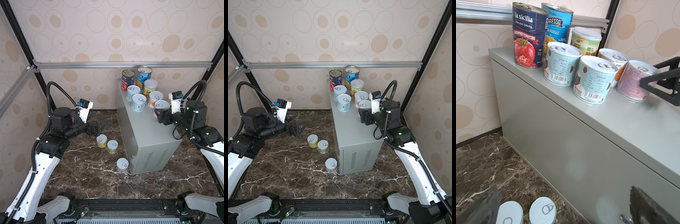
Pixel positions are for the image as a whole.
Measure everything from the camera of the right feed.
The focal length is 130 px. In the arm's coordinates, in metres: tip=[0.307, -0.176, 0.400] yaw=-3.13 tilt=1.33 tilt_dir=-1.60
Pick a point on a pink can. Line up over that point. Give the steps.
Pink can: pixel (631, 82)
Spot straight below the gripper: (555, 215)
Offset right in the image ≈ 0.152 m
Offset up in the image ≈ 0.228 m
Image right, in the arm's axes = (cos(yaw), sin(yaw)) = (cos(-3.13), sin(-3.13)) = (-1.000, -0.012)
Image up, in the arm's axes = (-sin(yaw), cos(yaw)) = (0.012, -1.000)
Move = offset right * image right + offset up * image up = 0.152 * (-1.000, -0.012) + 0.228 * (0.012, -1.000) = (-0.149, -0.230) m
Target = tip + move = (0.307, -0.176) + (-0.149, -0.230) = (0.158, -0.406) m
Length of the move = sqrt((-0.149)^2 + (-0.230)^2) = 0.274 m
Lined up to begin with (within 0.02 m)? 0.274 >= 0.02, so no
